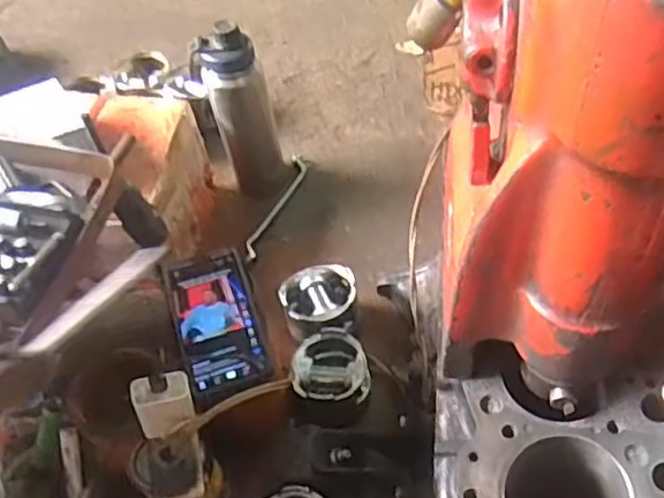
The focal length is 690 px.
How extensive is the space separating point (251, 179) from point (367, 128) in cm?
22.7

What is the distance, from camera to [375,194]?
1.097 meters

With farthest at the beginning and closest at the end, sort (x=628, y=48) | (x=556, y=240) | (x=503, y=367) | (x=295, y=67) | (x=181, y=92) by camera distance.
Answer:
1. (x=295, y=67)
2. (x=181, y=92)
3. (x=503, y=367)
4. (x=556, y=240)
5. (x=628, y=48)

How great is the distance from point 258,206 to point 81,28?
576 millimetres

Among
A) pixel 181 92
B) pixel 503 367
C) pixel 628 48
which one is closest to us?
pixel 628 48

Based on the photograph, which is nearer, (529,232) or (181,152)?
(529,232)

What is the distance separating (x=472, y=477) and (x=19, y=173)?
45.3 centimetres

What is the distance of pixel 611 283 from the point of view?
381 mm

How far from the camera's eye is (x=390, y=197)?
1089 mm

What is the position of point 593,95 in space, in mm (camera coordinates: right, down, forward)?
(115, -69, 295)

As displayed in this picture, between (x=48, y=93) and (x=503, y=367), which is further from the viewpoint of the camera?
(x=48, y=93)

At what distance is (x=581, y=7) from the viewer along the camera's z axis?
285mm

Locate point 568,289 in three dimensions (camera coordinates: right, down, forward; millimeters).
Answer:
(143, 24, 400)

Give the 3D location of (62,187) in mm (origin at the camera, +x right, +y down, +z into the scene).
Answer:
(-221, -50, 648)

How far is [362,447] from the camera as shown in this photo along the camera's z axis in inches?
30.38

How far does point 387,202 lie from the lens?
1.084m

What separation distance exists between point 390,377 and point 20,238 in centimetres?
45.8

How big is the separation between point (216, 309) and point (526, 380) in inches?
13.34

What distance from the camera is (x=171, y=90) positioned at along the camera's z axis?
1.175 m

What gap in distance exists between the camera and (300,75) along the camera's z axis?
1280mm

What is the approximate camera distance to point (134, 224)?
0.678 m

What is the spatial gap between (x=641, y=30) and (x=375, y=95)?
0.999 m

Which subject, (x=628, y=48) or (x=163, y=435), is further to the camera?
(x=163, y=435)
